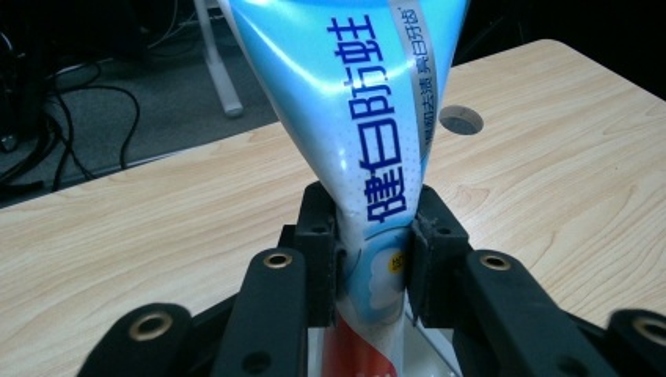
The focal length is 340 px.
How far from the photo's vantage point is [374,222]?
8.5 centimetres

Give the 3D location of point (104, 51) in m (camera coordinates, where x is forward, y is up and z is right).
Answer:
(1.345, 0.549, -0.911)

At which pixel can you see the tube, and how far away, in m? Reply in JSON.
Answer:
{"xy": [354, 118], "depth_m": 0.079}

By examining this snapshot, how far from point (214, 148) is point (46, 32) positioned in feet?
5.35

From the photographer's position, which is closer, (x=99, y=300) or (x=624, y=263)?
(x=99, y=300)

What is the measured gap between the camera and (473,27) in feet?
4.36

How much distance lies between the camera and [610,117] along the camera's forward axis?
1.274ft

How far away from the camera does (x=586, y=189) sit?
32.2 centimetres

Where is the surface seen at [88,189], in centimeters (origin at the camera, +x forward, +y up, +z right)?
(30.4, 0.0, -22.0)

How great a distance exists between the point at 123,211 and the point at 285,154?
5.91 inches

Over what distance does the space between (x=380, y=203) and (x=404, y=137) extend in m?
0.02

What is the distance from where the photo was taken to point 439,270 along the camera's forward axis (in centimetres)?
7.7

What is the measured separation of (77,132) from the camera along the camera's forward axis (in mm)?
1225

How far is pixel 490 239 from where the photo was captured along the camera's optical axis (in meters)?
0.28

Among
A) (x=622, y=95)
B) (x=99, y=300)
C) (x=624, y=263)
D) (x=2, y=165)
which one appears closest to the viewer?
(x=99, y=300)

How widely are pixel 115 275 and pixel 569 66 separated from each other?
1.851 feet

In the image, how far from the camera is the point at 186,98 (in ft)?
4.47

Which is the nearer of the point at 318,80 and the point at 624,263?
the point at 318,80
